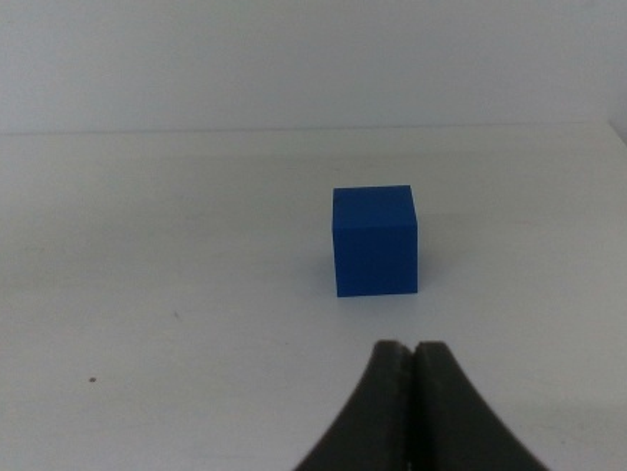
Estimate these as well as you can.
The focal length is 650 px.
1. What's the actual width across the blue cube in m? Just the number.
0.049
